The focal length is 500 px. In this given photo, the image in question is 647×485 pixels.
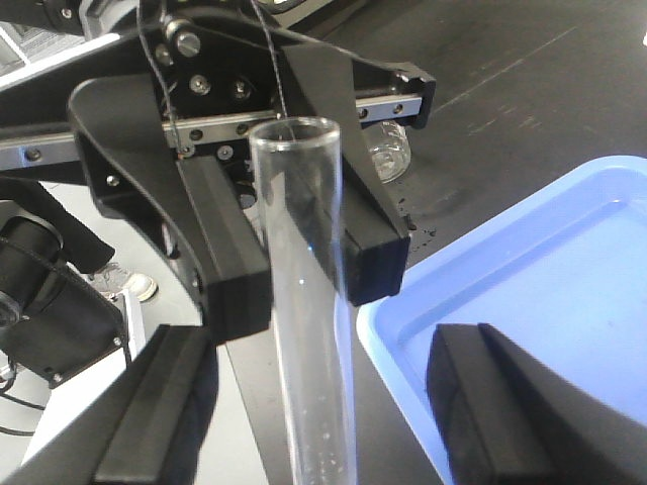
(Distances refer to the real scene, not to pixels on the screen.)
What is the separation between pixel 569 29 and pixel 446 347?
2.027 feet

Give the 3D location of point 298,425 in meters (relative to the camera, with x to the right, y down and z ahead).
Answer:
(-0.006, 0.049, 0.126)

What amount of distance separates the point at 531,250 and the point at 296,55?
1.038 ft

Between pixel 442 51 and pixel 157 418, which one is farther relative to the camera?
pixel 442 51

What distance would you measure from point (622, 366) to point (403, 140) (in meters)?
0.30

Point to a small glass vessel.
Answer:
[389,152]

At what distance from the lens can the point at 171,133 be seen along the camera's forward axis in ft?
0.50

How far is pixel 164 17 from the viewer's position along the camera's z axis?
14.0cm

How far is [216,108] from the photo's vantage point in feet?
0.51

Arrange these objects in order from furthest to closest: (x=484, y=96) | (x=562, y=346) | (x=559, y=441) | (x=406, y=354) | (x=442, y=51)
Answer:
1. (x=442, y=51)
2. (x=484, y=96)
3. (x=406, y=354)
4. (x=562, y=346)
5. (x=559, y=441)

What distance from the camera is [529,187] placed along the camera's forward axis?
45.2 cm

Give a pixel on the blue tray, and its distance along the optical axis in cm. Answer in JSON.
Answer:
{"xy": [566, 302], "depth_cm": 36.4}

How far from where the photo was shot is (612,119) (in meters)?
0.47

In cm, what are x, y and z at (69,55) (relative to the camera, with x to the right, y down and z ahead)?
(-7.1, -4.8, 14.0)

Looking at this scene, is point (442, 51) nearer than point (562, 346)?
No

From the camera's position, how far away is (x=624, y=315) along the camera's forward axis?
344 millimetres

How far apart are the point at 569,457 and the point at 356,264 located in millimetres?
58

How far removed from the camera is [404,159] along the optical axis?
1.763ft

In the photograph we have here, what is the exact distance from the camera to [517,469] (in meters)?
0.07
